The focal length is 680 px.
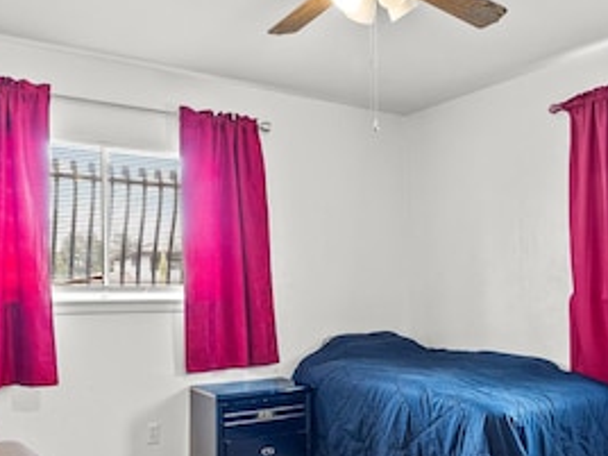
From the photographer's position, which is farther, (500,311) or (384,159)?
(384,159)

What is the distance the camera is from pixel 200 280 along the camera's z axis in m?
4.24

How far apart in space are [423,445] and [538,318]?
1271 mm

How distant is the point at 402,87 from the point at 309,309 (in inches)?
64.6

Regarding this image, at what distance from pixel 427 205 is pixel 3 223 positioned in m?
2.82

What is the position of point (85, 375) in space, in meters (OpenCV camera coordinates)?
(-1.24, 0.86, 3.96)

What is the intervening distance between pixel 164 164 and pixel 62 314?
3.57 ft

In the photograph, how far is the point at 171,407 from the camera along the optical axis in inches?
165

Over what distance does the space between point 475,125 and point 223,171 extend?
1728 mm

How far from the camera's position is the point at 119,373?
13.3 feet

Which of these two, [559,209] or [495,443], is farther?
[559,209]

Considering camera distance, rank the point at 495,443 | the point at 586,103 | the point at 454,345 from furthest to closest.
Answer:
the point at 454,345 > the point at 586,103 > the point at 495,443

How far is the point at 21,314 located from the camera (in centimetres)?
371

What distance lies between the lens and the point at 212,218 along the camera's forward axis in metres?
4.30

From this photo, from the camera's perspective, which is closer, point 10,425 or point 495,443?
point 495,443

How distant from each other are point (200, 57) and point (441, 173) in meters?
1.86

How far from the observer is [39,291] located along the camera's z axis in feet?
12.3

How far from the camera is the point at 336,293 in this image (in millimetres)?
4896

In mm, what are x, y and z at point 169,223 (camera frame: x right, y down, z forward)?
(-816, -9, 4317)

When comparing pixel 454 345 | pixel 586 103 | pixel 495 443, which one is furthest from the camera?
pixel 454 345

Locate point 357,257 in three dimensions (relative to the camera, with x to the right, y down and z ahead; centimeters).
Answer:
(41, 23, 501)

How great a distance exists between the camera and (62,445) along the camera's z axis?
3850mm

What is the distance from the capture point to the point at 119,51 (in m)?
4.10
